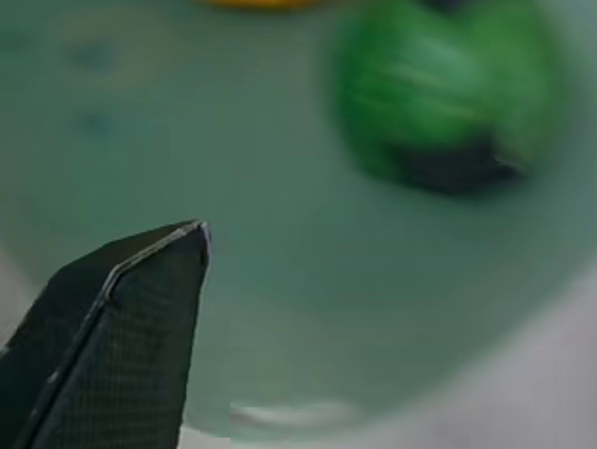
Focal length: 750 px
[INFO] the spot at 59,341 compared to the spot at 331,404, nearer: the spot at 59,341
[INFO] the spot at 459,390 compared to the spot at 103,252, nearer: the spot at 103,252
[INFO] the spot at 151,423 compared to the spot at 594,290, nearer: the spot at 151,423
[INFO] the spot at 523,383 depth value: 17.3 centimetres
[INFO] 3D distance between the spot at 459,390 and the spot at 594,290: 4.3 centimetres
